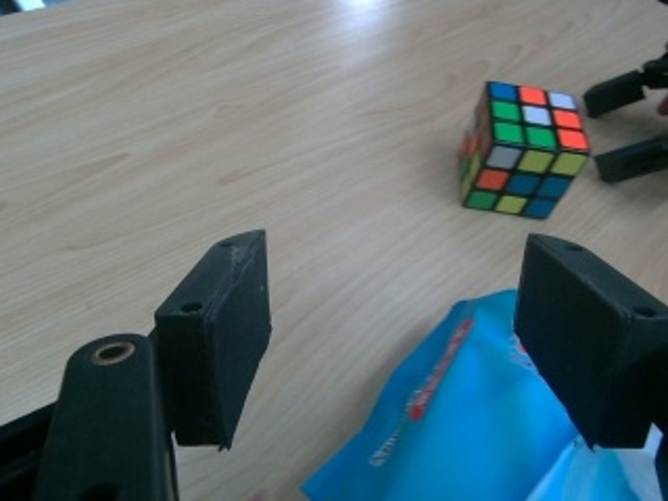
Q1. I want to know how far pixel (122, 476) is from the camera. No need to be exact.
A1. Roughly 48 millimetres.

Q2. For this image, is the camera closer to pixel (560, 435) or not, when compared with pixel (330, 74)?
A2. Yes.

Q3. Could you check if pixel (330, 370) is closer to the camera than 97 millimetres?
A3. No.

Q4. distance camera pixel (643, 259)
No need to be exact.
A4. The depth is 274 millimetres.

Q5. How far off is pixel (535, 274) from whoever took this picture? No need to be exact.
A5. Somewhere near 93 millimetres.

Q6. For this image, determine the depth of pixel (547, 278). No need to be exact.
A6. It's about 88 millimetres away.

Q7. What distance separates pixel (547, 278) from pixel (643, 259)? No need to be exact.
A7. That's roughly 240 millimetres.

